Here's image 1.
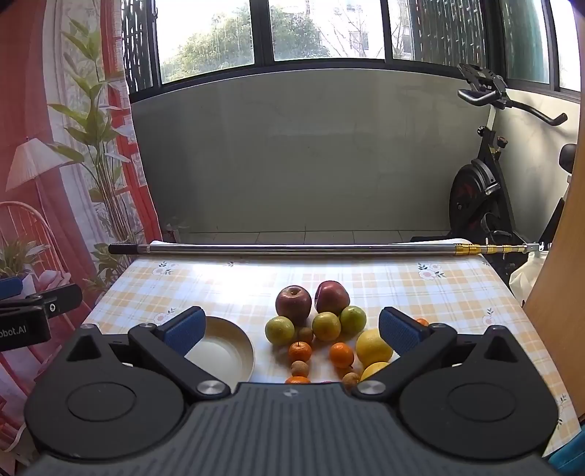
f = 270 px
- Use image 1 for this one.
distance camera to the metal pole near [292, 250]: 63.6 cm
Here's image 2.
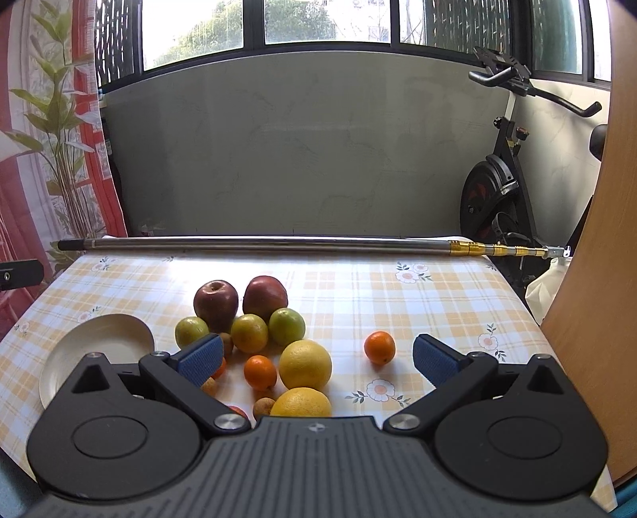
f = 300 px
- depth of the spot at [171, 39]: 119.5 cm
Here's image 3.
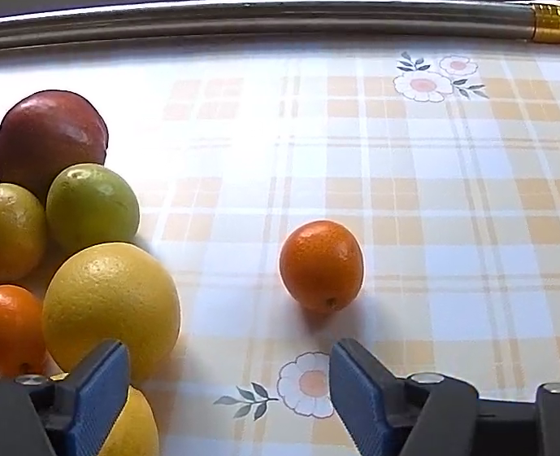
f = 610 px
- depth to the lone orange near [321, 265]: 24.9 cm
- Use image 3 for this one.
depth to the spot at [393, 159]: 33.4 cm
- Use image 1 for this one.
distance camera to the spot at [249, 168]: 156.1 cm
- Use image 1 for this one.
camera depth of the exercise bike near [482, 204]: 101.1 cm
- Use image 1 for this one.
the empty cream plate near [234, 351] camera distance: 40.9 cm
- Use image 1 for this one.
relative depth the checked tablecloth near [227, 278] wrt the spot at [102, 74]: -10.9 cm
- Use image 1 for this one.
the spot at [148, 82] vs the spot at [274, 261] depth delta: 81.2 cm
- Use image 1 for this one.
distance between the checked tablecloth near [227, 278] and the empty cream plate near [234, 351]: 20.8 cm
